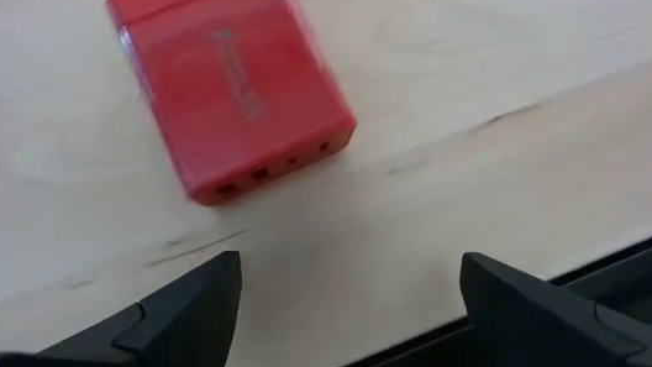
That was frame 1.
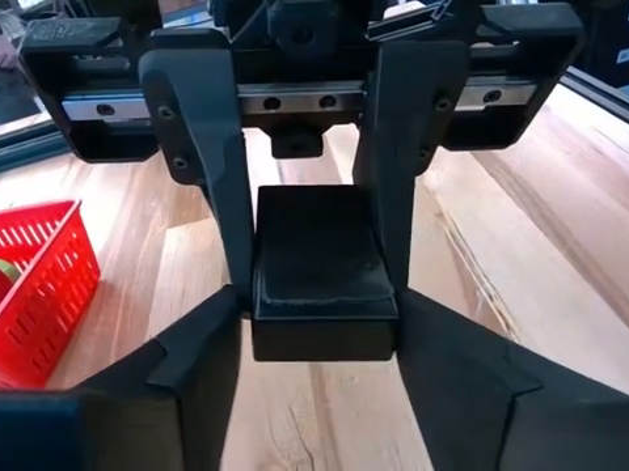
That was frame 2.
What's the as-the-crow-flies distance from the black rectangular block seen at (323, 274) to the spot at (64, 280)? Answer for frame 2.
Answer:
Roughly 7.7 inches.
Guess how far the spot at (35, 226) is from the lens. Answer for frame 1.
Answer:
Roughly 4.5 inches.
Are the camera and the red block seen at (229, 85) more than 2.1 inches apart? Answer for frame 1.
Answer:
Yes.
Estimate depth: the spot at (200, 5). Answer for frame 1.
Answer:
Roughly 4.0 inches.
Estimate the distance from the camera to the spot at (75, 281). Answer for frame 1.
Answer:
Roughly 4.5 inches.
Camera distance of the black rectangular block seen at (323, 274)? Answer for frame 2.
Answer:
Roughly 4.2 inches.
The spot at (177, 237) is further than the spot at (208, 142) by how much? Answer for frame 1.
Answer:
Roughly 0.9 inches.
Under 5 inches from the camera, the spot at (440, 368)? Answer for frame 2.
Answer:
Yes.
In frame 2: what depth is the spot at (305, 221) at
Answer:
Roughly 4.9 inches.
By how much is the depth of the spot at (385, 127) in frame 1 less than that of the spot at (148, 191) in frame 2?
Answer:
8.9 inches.
